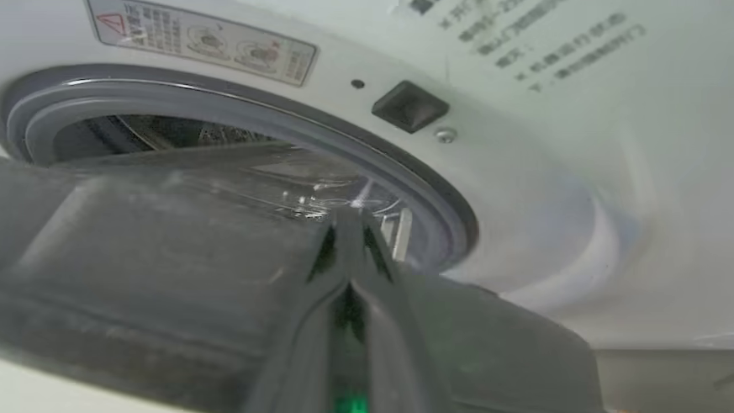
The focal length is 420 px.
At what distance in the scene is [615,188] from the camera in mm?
166

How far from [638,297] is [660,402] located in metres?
0.283

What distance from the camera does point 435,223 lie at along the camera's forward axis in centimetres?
23.5

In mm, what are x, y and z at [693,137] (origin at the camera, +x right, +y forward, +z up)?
(96, 125, 20)

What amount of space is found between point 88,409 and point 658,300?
0.551m

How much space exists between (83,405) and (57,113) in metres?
0.402

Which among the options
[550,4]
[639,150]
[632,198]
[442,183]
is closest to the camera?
[550,4]

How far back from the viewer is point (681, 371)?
18.46 inches

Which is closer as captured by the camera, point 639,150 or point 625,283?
point 639,150

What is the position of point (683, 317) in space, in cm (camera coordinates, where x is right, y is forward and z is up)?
(23.5, 31.8, -8.3)

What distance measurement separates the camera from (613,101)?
11.7cm

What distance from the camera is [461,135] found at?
0.534 feet

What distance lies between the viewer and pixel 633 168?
14.6 cm

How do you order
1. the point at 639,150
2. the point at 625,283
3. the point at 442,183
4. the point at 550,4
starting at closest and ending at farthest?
the point at 550,4, the point at 639,150, the point at 442,183, the point at 625,283

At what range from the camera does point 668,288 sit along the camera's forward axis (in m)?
0.260

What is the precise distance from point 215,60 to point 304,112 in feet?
0.128

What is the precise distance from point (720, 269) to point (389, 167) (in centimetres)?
18.0

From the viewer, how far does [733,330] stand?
332 millimetres

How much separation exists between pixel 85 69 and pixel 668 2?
19.5 centimetres

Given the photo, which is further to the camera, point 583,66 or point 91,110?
point 91,110

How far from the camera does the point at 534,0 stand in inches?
3.59

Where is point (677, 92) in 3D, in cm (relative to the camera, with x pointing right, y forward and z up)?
(8.0, 10.9, 3.0)

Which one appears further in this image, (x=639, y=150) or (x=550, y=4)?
(x=639, y=150)
